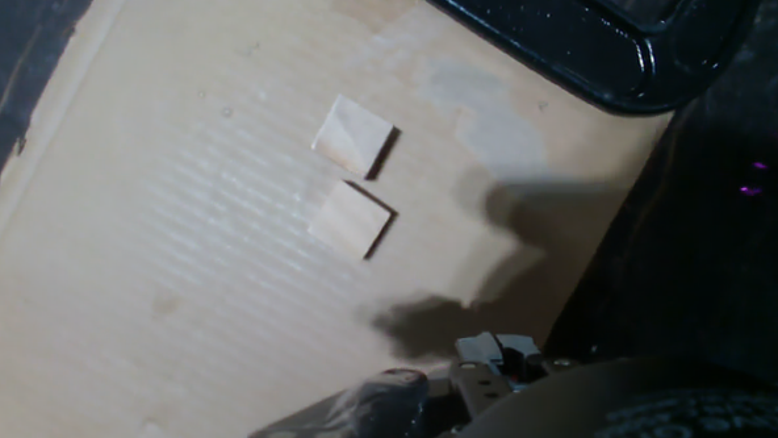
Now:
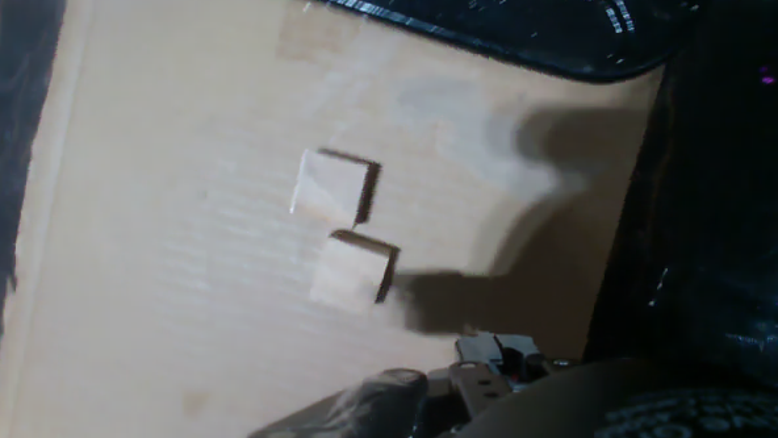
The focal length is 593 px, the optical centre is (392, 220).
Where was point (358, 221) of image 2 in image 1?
[367, 177]
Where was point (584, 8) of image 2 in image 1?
[616, 41]
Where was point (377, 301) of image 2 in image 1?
[366, 258]
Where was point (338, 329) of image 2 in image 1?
[320, 273]
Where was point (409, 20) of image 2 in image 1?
[461, 8]
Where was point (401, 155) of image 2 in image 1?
[421, 129]
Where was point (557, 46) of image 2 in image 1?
[586, 68]
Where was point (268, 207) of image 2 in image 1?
[287, 142]
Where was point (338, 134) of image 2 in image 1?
[369, 94]
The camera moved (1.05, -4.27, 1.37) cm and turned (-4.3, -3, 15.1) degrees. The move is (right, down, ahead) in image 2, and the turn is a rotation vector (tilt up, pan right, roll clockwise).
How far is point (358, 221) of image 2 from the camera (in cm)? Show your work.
In image 1: (367, 177)
Lens distortion: small
With the camera's turn undone = (367, 177) rotated by (4.3, 3, -15.1) degrees = (381, 137)
Parallax in y = 137 - 221 = -84 px
Pixels from centre = 137 - 220 = -83 px
Depth = (focal length * move down - pixels from centre * move ahead) / parallax = (593 * (-4.27) - (-83) * 1.37) / (-84) = (-2532.11 - (-113.71)) / (-84) = -2418.4 / (-84) = 28.8 cm
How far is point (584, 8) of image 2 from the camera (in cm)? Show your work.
In image 1: (616, 41)
Lens distortion: small
With the camera's turn undone = (616, 41) rotated by (4.3, 3, -15.1) degrees = (596, -72)
Parallax in y = -72 - 8 = -80 px
Pixels from centre = -72 - 220 = -292 px
Depth = (focal length * move down - pixels from centre * move ahead) / parallax = (593 * (-4.27) - (-292) * 1.37) / (-80) = (-2532.11 - (-400.04)) / (-80) = -2132.07 / (-80) = 26.7 cm
